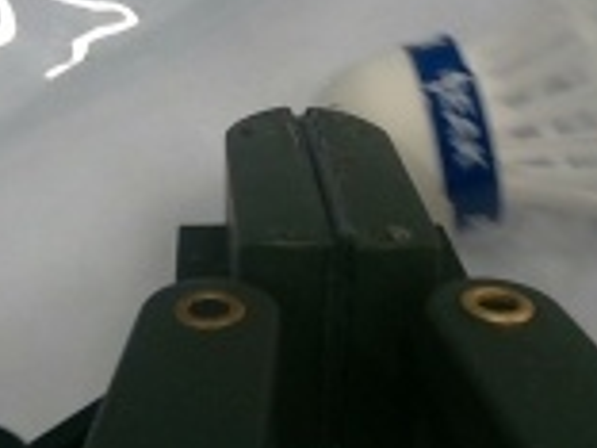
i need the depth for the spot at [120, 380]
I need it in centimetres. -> 6.3 centimetres
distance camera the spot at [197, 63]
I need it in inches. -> 5.1 inches
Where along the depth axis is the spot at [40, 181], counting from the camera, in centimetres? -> 11.9 centimetres
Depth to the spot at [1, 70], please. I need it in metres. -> 0.125 metres
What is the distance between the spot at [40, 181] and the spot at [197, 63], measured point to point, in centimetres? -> 3.1 centimetres
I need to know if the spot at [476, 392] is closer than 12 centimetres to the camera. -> Yes
